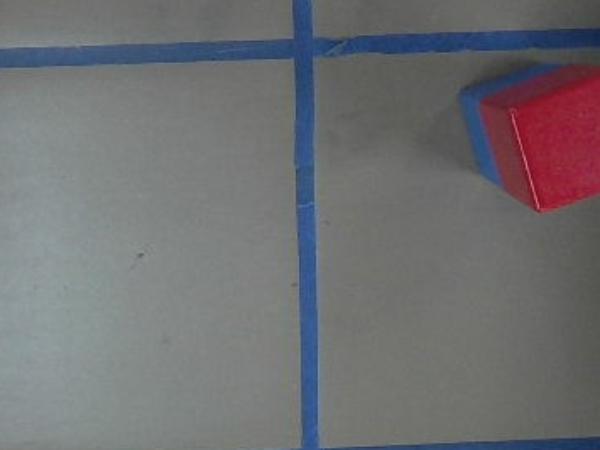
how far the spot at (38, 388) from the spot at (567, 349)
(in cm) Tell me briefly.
My estimate is 31.2 cm.
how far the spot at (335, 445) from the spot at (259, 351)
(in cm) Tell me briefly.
My estimate is 7.7 cm.
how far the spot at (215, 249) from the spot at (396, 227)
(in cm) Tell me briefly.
My estimate is 10.2 cm.
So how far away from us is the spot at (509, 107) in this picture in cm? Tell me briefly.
33.9 cm.
